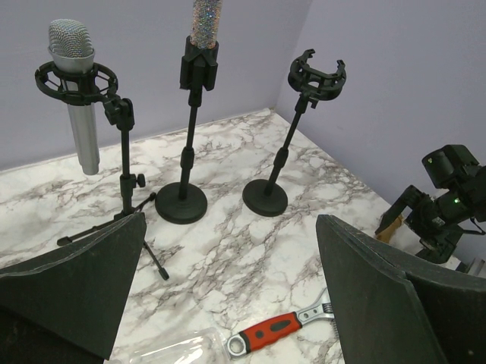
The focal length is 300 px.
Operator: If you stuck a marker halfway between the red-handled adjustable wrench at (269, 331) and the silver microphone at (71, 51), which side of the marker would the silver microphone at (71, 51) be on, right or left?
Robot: Left
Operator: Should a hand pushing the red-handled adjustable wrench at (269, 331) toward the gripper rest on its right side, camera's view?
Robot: Yes
